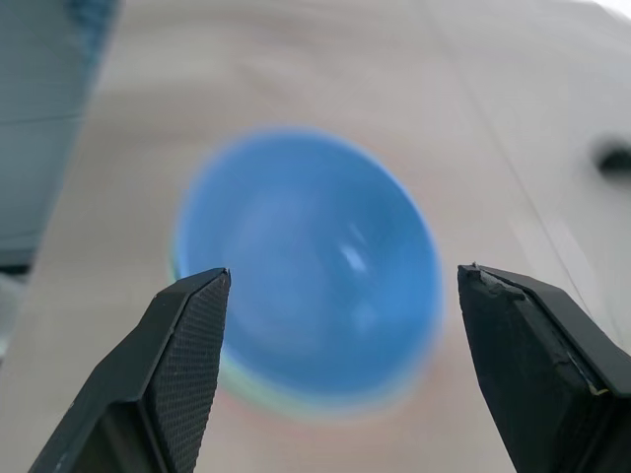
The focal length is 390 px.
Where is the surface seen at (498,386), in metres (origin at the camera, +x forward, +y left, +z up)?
(0.080, -0.039, -0.031)

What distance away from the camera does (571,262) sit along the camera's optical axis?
325 millimetres

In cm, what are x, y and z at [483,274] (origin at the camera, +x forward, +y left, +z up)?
(9.1, -4.1, -0.9)

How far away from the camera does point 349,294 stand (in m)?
0.227

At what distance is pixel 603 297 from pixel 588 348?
31.6 cm

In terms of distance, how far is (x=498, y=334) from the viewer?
0.264 feet

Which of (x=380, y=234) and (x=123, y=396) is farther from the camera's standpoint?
(x=380, y=234)

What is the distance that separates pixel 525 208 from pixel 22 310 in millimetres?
386

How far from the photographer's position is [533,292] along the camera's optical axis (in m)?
0.075

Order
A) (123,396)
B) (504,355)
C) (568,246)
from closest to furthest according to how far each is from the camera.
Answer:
(123,396), (504,355), (568,246)

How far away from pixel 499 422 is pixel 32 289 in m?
0.245

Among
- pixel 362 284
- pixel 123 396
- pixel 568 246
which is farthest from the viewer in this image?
pixel 568 246

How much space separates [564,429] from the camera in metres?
0.062

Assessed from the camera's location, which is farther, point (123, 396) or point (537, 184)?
point (537, 184)

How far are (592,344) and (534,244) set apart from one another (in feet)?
0.989

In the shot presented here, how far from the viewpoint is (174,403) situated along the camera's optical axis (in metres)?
0.066

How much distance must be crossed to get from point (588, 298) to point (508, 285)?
0.292 meters

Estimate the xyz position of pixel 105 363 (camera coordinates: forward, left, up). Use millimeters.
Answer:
(64, 34, -21)

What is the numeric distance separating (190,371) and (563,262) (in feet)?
1.125

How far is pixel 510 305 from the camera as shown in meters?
0.076

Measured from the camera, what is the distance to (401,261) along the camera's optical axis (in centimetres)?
22.6

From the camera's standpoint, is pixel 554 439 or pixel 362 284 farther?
pixel 362 284

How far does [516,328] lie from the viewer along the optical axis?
0.074 metres
